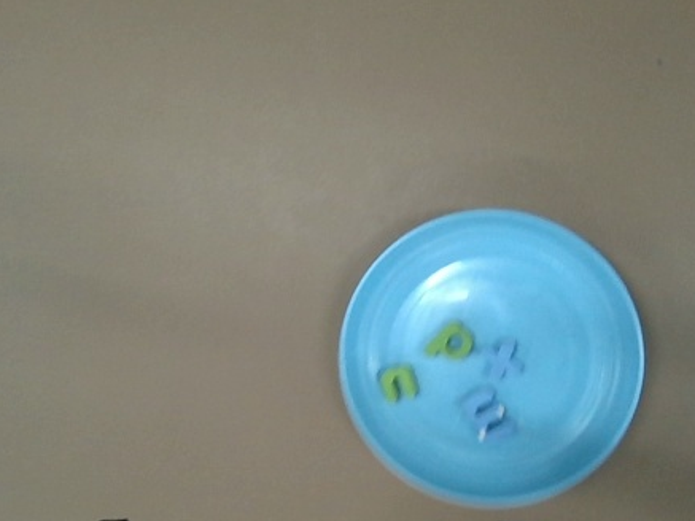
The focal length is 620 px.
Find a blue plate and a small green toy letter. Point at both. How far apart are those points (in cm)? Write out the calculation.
Blue plate: at (493, 337), depth ≈ 43.2 cm
Small green toy letter: at (454, 342), depth ≈ 43.7 cm
Difference across the image ≈ 2.7 cm
Depth difference = 43.7 - 43.2 = 0.5 cm
Distance = √(difference across the image² + depth difference²) = √(2.7² + 0.5²) = 2.7 cm
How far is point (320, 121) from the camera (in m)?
0.45
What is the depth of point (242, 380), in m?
0.48
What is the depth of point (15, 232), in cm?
52.2
